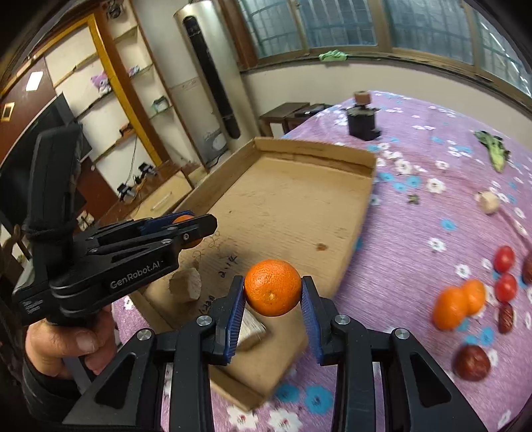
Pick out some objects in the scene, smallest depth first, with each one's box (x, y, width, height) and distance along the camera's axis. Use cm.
beige food chunk: [237, 309, 29, 42]; 14.1 cm
cardboard box: [131, 138, 245, 272]; 24.9 cm
brown wooden stool: [259, 102, 51, 35]; 135.2 cm

